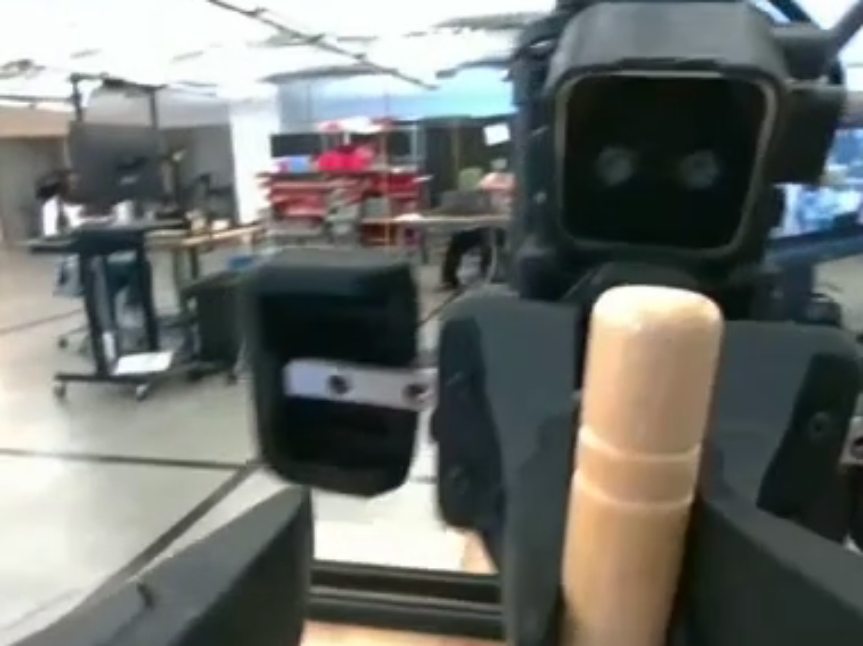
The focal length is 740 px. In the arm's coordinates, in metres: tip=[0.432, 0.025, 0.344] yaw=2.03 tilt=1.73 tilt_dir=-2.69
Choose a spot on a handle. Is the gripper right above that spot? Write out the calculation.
Handle: at (638, 522)
Spot straight below the gripper: (501, 615)
Offset right in the image ≈ 0.017 m
Offset up in the image ≈ -0.010 m, ignoring height (the point only appears above the landing spot because of the viewpoint)
Image right, in the arm's axes = (cos(yaw), sin(yaw)) = (cos(2.03), sin(2.03)) = (-0.443, 0.896)
Image up, in the arm's axes = (-sin(yaw), cos(yaw)) = (-0.896, -0.443)
Move = offset right × image right + offset up × image up = 0.017 × (-0.443, 0.896) + (-0.010) × (-0.896, -0.443) = (0.001, 0.020) m
Goal = tip + move = (0.432, 0.025) + (0.001, 0.020) = (0.433, 0.045) m
Distance to move = √(0.001² + 0.020²) = 0.02002 m
Lined up (within 0.02 m)? 0.02002 ≥ 0.02, so no
